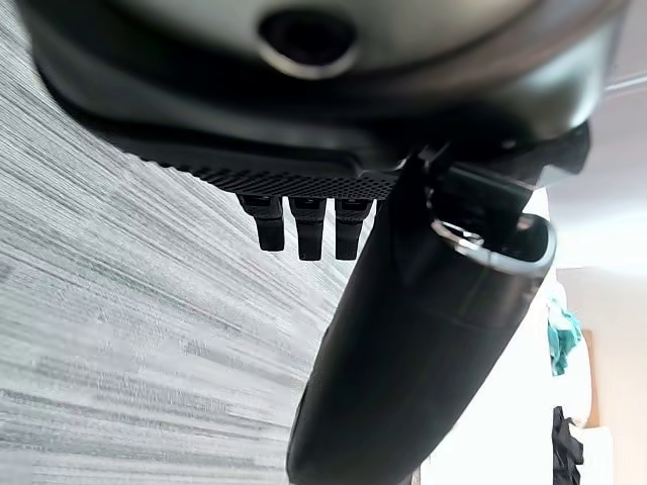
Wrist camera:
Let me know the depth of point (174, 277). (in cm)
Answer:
The camera is 57.5 centimeters from point (174, 277).
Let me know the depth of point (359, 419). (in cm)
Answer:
The camera is 7.1 centimeters from point (359, 419).
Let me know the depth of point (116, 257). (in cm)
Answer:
The camera is 50.7 centimeters from point (116, 257).
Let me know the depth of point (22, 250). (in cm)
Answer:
The camera is 42.3 centimeters from point (22, 250).
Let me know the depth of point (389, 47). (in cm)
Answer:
The camera is 4.3 centimeters from point (389, 47).
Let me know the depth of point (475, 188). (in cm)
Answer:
The camera is 6.1 centimeters from point (475, 188).
